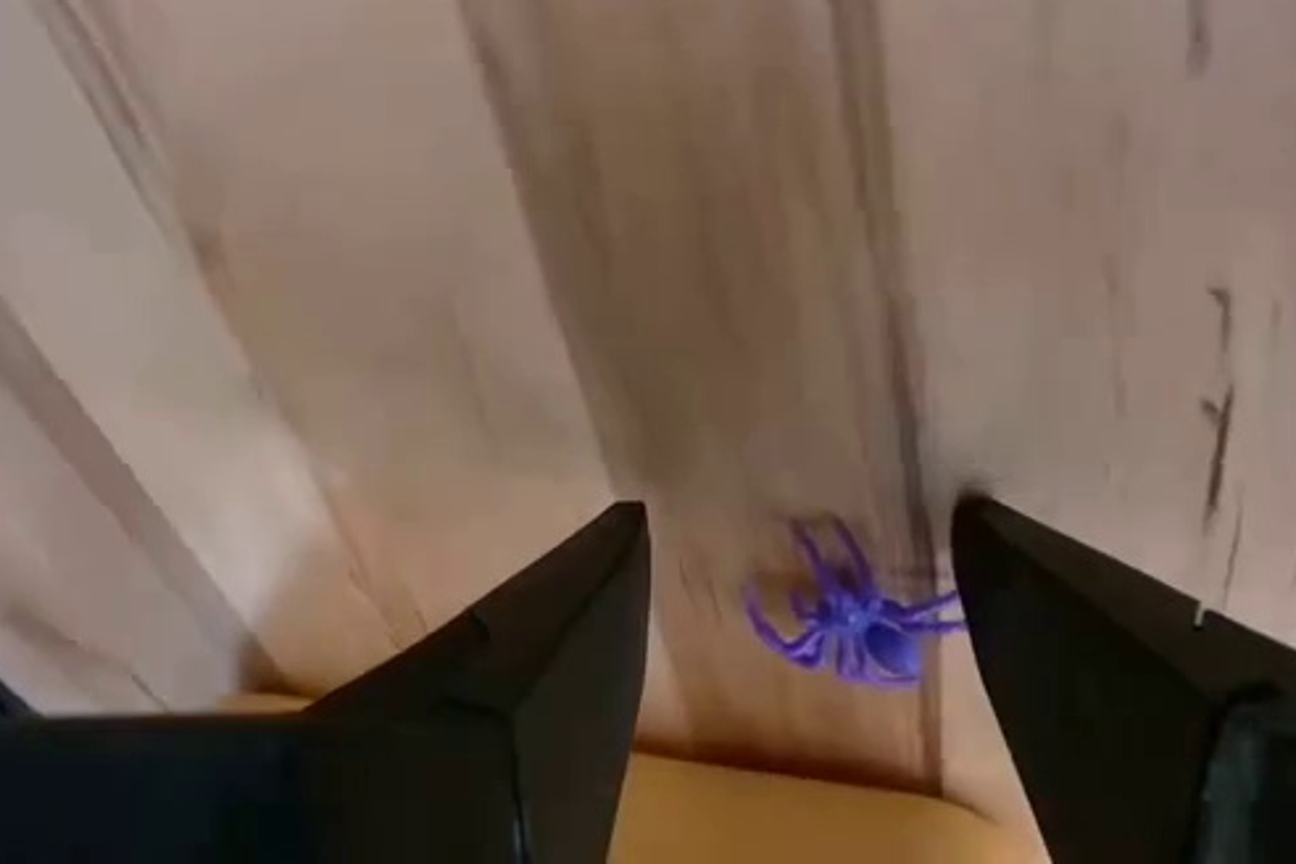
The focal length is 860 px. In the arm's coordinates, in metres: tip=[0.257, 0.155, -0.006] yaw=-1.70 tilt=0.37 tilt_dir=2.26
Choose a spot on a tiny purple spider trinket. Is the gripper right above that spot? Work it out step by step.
Tiny purple spider trinket: at (852, 625)
Spot straight below the gripper: (824, 517)
Gap right in the picture ≈ 0.006 m
Gap up in the picture ≈ -0.019 m
Picture right, in the arm's axes = (cos(yaw), sin(yaw)) = (cos(-1.70), sin(-1.70)) = (-0.129, -0.992)
Picture up, in the arm's axes = (-sin(yaw), cos(yaw)) = (0.992, -0.129)
Move = gap right · picture right + gap up · picture up = 0.006 · (-0.129, -0.992) + (-0.019) · (0.992, -0.129) = (-0.020, -0.004) m
Target = tip + move = (0.257, 0.155) + (-0.020, -0.004) = (0.237, 0.151) m
Distance to move = √((-0.020)² + (-0.004)²) = 0.02040 m
Lined up (within 0.02 m)? 0.02040 ≥ 0.02, so no
